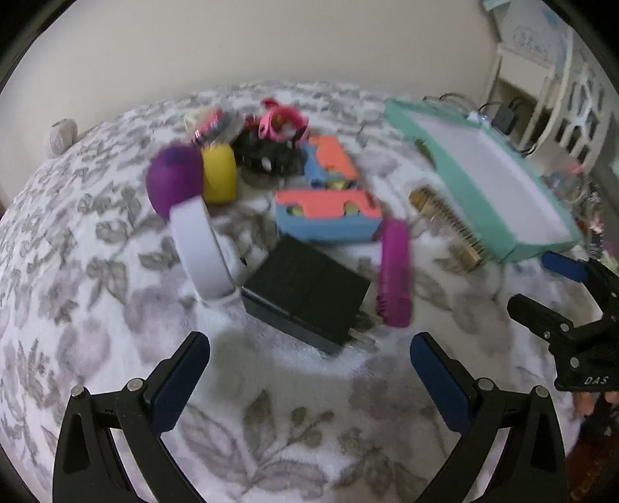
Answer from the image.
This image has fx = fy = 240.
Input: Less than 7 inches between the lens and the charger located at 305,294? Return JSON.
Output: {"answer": true}
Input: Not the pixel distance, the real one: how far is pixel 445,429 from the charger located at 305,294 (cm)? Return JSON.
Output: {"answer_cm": 11.1}
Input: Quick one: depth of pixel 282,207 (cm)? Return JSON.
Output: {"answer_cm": 14.9}
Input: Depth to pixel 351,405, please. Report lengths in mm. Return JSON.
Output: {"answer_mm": 103}
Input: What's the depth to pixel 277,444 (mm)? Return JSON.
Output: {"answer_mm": 90}
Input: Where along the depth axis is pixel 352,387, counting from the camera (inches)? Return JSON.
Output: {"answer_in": 4.3}
